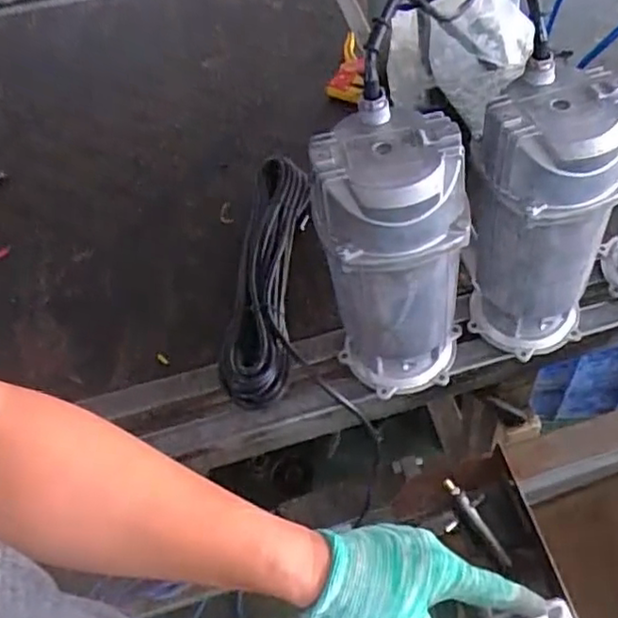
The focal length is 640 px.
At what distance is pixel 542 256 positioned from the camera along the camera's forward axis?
567 millimetres

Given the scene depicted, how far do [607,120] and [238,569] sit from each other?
432mm

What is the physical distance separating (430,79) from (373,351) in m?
0.50

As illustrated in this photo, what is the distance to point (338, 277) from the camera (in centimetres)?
57.1

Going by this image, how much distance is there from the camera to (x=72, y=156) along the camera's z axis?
0.98m

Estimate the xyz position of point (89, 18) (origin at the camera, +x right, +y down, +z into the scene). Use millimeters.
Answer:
(-392, -531, 1252)

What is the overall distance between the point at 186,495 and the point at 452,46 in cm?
71.9

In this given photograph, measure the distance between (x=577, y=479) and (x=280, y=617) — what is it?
831 millimetres

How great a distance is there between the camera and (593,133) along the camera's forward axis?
0.48 m

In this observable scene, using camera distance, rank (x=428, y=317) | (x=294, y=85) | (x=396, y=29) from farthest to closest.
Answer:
1. (x=294, y=85)
2. (x=396, y=29)
3. (x=428, y=317)

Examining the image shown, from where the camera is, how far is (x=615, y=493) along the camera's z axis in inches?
27.86

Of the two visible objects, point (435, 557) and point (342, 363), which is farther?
point (342, 363)

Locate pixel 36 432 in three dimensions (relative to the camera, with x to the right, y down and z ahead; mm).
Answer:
(-166, 77, 430)

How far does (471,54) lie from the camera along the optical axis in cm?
86.5

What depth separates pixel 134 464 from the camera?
0.45m

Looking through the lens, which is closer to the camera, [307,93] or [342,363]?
[342,363]

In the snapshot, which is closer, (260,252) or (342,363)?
(342,363)

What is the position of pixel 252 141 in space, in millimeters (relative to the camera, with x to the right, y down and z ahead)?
(-77, -245, 965)

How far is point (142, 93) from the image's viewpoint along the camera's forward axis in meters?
1.10

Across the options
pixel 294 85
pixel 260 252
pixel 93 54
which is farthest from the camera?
pixel 93 54

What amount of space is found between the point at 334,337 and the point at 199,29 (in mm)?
684

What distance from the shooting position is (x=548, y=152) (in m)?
0.49

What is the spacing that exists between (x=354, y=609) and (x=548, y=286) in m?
0.34
